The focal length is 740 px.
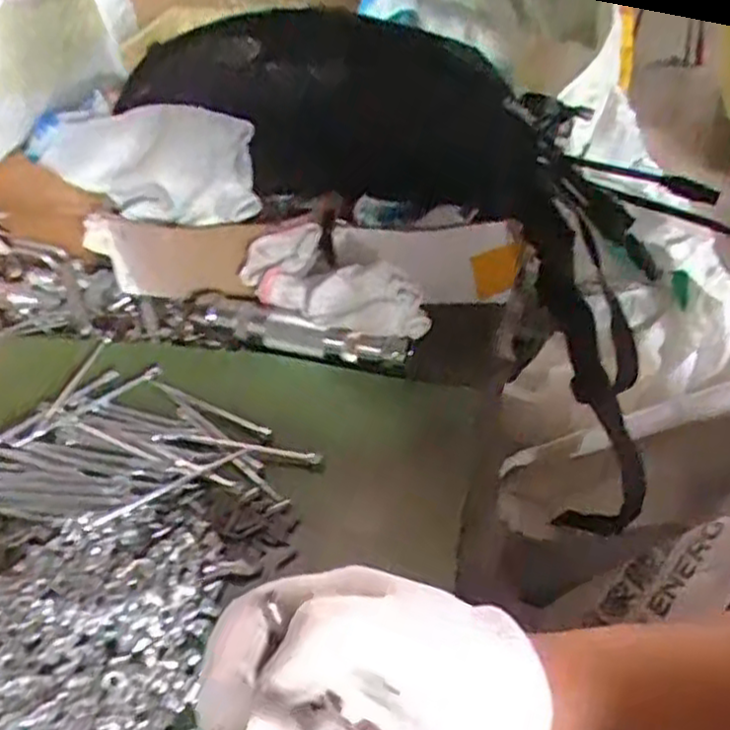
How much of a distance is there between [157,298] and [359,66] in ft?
0.683

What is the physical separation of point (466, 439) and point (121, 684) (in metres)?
0.230

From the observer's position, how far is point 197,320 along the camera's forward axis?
479 millimetres

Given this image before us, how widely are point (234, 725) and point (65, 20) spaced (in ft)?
1.366

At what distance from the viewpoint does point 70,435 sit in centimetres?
41.9

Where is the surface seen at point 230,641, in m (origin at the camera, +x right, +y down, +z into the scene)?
(-0.045, 0.093, 0.246)

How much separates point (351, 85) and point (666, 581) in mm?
410

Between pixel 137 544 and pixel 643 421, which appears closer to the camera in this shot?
pixel 137 544

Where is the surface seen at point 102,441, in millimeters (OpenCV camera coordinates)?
(-147, 43, 411)

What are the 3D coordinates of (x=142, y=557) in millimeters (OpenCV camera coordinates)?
(-108, 94, 358)

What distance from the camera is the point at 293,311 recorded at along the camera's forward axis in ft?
1.488

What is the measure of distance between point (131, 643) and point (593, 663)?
19.5 centimetres

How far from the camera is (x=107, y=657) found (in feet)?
1.047

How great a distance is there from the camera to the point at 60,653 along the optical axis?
0.319m

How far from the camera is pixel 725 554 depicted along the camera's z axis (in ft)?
1.596

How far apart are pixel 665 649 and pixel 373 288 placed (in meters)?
0.238

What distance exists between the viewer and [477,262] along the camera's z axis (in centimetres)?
47.8

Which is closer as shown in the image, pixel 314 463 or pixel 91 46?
pixel 314 463

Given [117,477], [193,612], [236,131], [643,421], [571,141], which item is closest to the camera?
[193,612]

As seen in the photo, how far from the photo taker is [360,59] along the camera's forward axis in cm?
48.1

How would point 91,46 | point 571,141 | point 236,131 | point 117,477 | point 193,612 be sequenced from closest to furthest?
point 193,612 → point 117,477 → point 236,131 → point 91,46 → point 571,141

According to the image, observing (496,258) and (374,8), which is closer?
(496,258)

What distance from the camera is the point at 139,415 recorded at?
0.427 m
